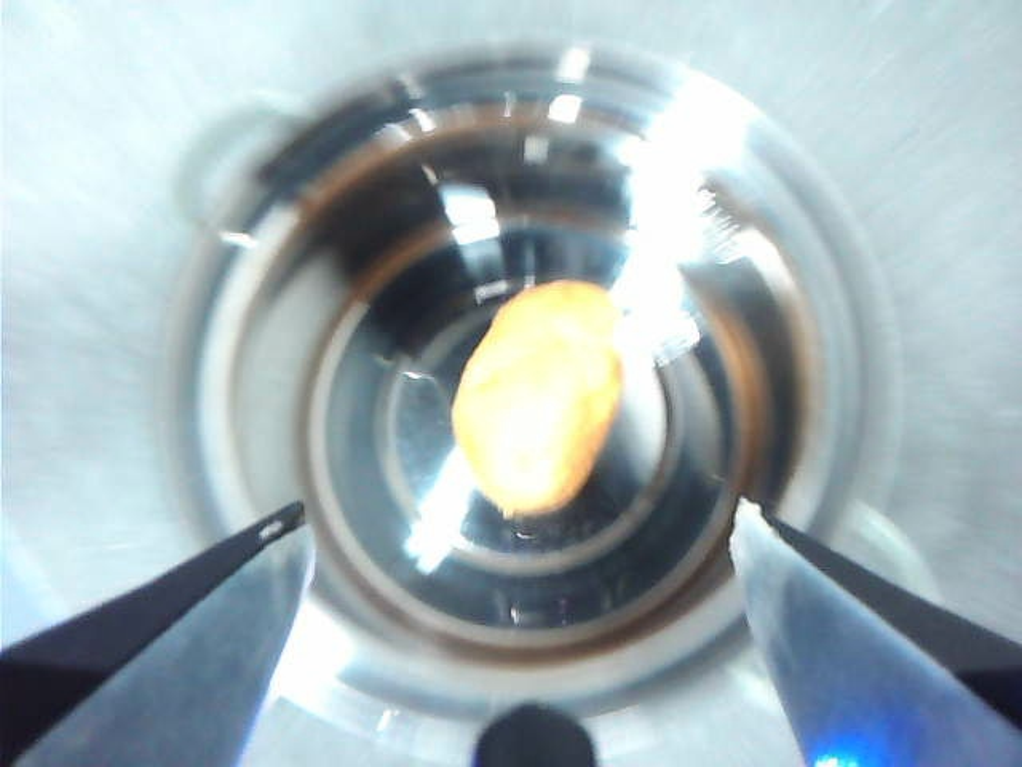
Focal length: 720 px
Could you estimate how far the pot is from the camera? Answer in mm. Number only.
=> 250
Is the orange-brown potato more than 26 mm wide, edge to edge?
=> Yep
Estimate depth: the orange-brown potato. Answer in mm. Number only.
=> 258
how long is the orange-brown potato actually, not in the image
Answer in mm. Number only.
=> 92
